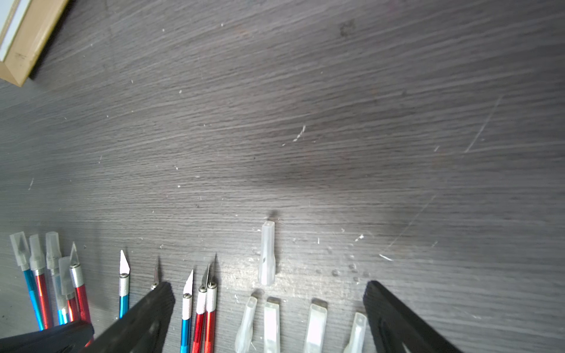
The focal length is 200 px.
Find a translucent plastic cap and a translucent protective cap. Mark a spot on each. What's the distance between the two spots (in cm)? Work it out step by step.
Translucent plastic cap: pixel (67, 289), depth ≈ 22.9 cm
Translucent protective cap: pixel (267, 264), depth ≈ 13.9 cm
Gap across the image ≈ 24.4 cm
Depth gap = 22.9 - 13.9 = 9.0 cm
Straight-line distance = √(gap across the image² + depth gap²) = √(24.4² + 9.0²) = 26.0 cm
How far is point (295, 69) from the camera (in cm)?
12.7
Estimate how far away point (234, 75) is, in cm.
14.1
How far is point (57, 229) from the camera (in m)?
0.247
